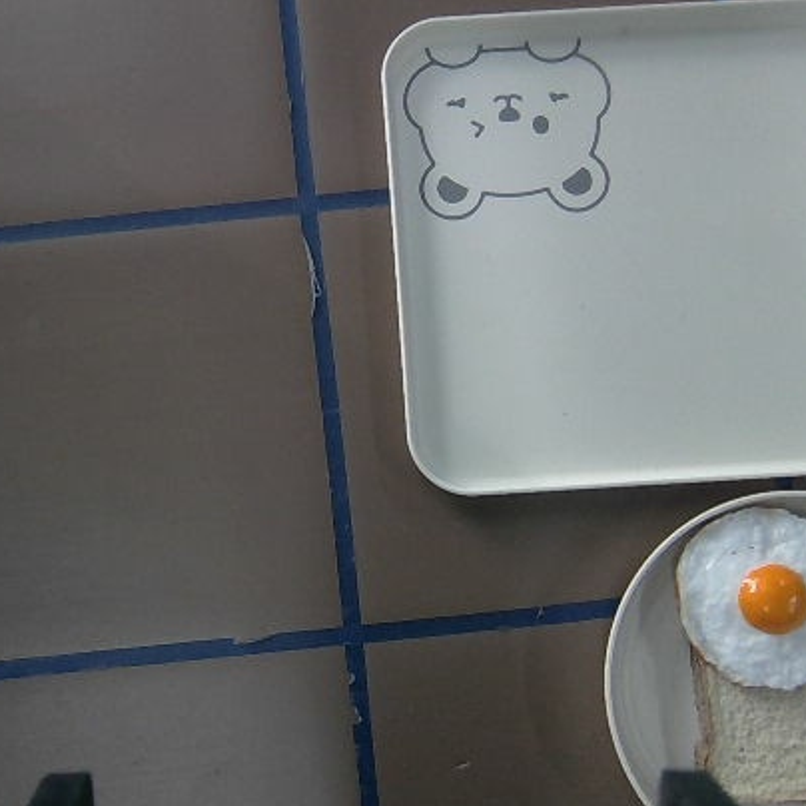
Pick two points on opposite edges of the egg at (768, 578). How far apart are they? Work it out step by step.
Real span ~ 8.9 cm
Edge pixels: (756, 684), (776, 510)
Span in pixels = sqrt((776 - 756)**2 + (684 - 510)**2) = 175 px
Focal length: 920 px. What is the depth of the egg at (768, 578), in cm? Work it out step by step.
Depth = focal length * real span / span in pixels = 920 * 8.9 / 175 = 46.8 cm
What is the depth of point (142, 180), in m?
0.520
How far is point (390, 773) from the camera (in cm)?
48.9
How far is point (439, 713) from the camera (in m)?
0.492
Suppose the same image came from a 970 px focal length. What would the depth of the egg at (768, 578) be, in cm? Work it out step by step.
Depth = focal length * real span / span in pixels = 970 * 8.9 / 175 = 49.3 cm
